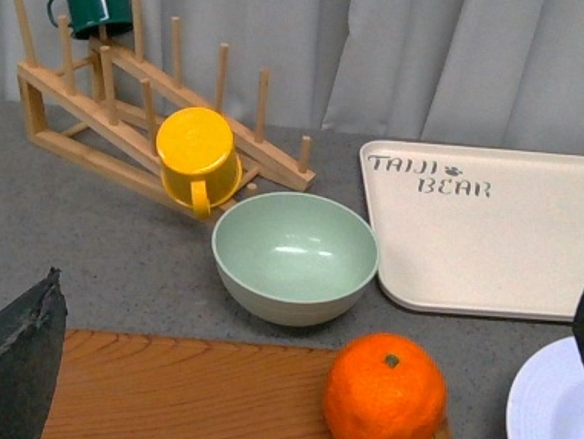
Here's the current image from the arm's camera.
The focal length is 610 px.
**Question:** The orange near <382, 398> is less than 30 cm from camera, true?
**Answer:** No.

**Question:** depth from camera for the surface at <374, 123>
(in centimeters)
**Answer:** 77.6 cm.

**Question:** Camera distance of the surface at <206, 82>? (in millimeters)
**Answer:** 751 mm.

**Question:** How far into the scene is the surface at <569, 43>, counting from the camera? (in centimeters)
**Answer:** 69.7 cm.

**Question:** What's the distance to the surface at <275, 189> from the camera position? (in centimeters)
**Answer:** 66.4 cm.

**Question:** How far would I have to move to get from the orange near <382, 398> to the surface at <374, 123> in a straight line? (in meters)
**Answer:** 0.470 m.

